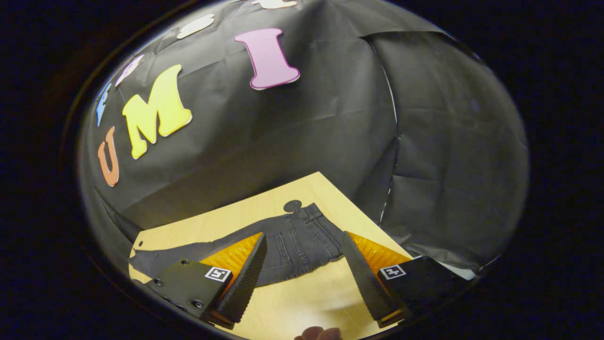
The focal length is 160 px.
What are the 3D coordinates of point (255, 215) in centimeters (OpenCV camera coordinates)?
(-13.6, 13.7, 41.0)

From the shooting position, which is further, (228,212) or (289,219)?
(228,212)

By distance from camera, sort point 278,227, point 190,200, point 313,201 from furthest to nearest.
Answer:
point 190,200 → point 313,201 → point 278,227

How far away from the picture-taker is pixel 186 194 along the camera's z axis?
1.434 ft

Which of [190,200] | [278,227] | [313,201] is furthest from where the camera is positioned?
[190,200]

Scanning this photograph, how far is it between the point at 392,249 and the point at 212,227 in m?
0.50

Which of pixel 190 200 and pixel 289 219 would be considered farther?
pixel 190 200

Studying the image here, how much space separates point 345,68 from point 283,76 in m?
0.23

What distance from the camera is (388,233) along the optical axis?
0.80m

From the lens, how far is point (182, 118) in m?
0.33

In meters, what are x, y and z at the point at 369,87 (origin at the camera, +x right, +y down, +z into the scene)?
(0.245, -0.364, 0.427)

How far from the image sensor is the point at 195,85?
296 millimetres

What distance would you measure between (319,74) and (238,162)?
1.406 ft

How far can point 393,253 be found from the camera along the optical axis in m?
0.08

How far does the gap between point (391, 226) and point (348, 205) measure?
0.68 meters

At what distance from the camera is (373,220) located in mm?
800

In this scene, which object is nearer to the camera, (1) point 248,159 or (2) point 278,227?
(2) point 278,227

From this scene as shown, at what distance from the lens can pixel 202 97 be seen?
0.32 metres

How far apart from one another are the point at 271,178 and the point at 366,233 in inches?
14.71

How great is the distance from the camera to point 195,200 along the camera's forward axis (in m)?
0.46

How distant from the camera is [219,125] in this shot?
0.38m

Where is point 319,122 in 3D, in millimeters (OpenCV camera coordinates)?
(57, -197, 473)

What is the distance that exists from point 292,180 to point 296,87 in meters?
0.37
